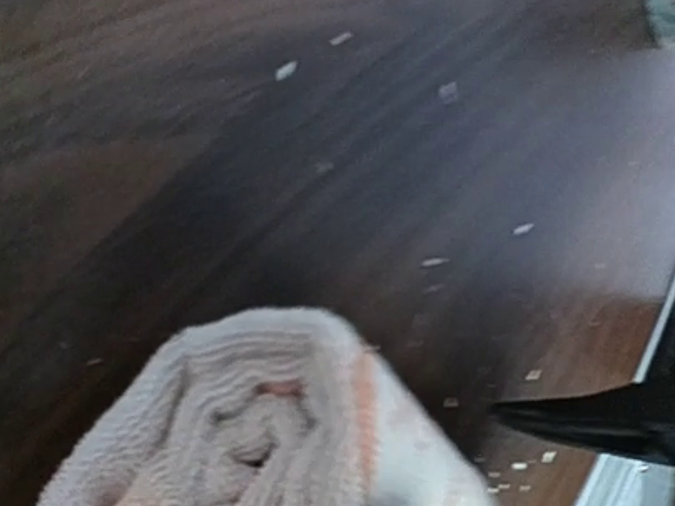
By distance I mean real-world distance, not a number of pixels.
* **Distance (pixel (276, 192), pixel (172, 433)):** 5.9 centimeters
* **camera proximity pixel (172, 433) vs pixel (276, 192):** pixel (172, 433)
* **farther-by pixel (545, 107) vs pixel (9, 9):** 14.2 centimeters
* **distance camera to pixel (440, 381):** 17.8 centimeters
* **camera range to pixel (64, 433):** 9.5 centimeters
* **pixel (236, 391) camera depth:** 9.8 centimeters
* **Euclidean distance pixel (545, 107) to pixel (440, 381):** 12.9 centimeters
